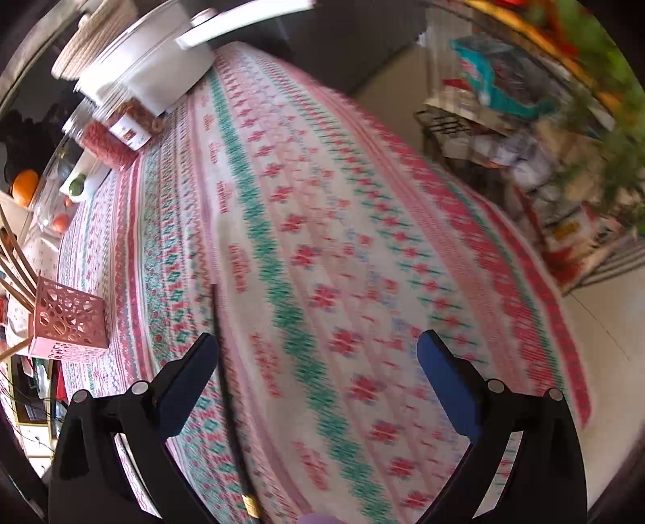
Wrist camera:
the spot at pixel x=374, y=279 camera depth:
14 centimeters
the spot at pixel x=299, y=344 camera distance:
14 centimeters
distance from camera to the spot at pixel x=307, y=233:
16 centimeters
